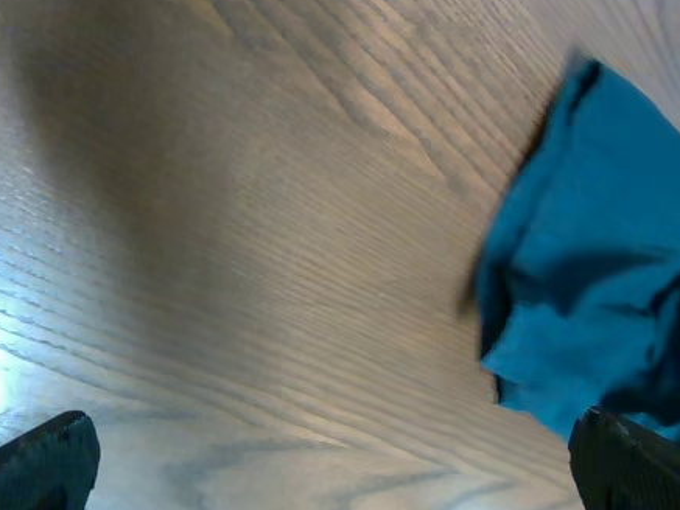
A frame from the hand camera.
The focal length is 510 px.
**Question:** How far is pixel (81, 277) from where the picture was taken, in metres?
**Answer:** 0.228 m

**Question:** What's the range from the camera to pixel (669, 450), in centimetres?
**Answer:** 7.4 cm

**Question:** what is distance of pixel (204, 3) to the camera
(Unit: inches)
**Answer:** 9.3 in

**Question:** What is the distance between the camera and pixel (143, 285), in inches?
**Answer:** 9.5 in

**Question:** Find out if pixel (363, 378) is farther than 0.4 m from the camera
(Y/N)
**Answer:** N

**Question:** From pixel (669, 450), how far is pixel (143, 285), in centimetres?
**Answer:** 22.2 cm

